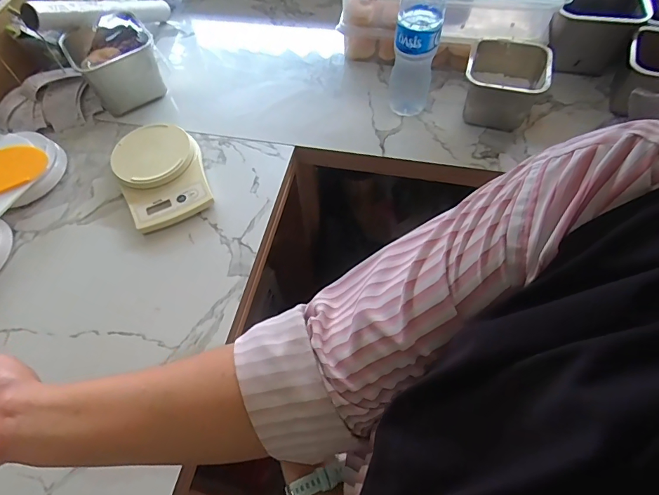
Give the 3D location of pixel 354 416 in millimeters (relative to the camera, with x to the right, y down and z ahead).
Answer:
(17, 116, 284)

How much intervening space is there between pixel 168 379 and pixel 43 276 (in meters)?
0.41

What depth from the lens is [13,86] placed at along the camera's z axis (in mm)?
729

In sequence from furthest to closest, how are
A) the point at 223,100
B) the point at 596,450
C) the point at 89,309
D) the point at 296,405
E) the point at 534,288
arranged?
the point at 223,100
the point at 89,309
the point at 296,405
the point at 534,288
the point at 596,450

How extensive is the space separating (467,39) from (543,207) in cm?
61.0

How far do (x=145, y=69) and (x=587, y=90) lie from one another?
0.77m

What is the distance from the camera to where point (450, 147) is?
0.66 meters

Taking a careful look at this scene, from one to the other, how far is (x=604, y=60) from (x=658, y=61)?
0.273ft

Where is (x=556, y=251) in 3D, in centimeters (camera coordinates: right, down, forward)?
(10.7, 0.1, 19.4)

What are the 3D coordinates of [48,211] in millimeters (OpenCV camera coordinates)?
(-448, -57, 631)

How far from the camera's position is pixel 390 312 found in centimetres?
26.0

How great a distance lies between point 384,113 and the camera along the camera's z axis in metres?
0.70

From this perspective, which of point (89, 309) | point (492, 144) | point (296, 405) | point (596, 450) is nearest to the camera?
point (596, 450)

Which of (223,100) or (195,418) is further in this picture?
(223,100)

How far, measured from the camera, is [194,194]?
2.002 ft

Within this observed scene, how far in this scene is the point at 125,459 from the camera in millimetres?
295

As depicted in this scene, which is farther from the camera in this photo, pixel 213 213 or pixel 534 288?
pixel 213 213

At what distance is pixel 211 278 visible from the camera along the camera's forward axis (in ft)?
1.85

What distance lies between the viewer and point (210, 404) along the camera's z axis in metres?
0.29

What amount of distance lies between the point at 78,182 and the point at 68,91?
0.665 ft

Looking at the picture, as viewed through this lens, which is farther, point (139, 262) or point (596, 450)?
point (139, 262)

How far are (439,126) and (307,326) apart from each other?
19.52 inches

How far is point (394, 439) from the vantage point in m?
0.24
